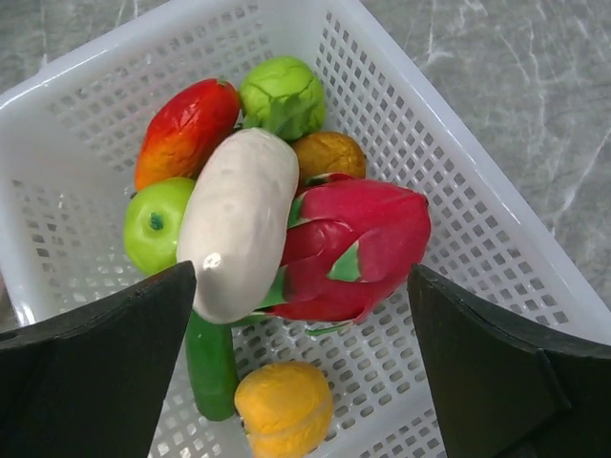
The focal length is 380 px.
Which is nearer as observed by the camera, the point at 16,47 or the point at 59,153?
the point at 59,153

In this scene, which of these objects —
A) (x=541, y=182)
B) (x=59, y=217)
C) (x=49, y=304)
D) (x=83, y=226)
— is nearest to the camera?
(x=49, y=304)

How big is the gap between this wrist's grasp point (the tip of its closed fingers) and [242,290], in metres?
0.033

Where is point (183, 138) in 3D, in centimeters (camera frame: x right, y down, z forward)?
(-8.8, -6.0, 25.5)

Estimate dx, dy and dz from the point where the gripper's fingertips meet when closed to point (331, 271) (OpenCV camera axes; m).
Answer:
(0.015, 0.006, 0.054)

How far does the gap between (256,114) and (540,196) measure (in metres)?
0.242

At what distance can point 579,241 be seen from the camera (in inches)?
11.80

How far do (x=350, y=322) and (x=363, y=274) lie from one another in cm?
4.2

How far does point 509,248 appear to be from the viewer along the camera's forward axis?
0.710ft

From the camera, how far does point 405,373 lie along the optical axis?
0.279 meters

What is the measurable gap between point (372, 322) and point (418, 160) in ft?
0.417

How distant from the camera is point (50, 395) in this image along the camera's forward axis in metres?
0.070

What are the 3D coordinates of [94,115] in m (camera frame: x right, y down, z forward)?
(-0.159, -0.081, 0.271)

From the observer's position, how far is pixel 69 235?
259mm

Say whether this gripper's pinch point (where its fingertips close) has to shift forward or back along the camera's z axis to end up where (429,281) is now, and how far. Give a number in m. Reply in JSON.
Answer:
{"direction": "back", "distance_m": 0.023}

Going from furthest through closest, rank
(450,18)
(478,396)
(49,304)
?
(450,18), (49,304), (478,396)

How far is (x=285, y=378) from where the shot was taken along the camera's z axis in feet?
0.780

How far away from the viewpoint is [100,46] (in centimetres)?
24.4

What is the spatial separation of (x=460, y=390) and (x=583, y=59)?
38.0 centimetres

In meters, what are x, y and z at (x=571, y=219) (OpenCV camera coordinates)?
(0.212, -0.006, 0.305)

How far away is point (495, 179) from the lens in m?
0.208

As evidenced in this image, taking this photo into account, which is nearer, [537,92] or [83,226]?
[83,226]

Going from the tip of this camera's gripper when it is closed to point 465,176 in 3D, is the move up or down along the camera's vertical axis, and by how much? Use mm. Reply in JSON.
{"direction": "up", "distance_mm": 48}

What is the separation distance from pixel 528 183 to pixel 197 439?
1.090 feet

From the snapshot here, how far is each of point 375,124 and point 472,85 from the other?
0.133 metres

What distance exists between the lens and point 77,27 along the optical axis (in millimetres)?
384

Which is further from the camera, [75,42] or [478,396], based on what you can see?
[75,42]
